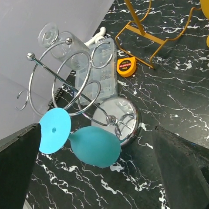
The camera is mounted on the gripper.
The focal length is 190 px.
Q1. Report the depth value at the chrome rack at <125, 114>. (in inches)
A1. 19.9 inches

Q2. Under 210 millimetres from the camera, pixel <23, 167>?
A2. yes

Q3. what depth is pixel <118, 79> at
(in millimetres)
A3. 579 millimetres

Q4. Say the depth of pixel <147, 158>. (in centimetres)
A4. 44.8 centimetres

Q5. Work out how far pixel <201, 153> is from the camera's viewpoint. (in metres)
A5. 0.089 metres

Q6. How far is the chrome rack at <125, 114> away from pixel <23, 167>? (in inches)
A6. 15.9 inches

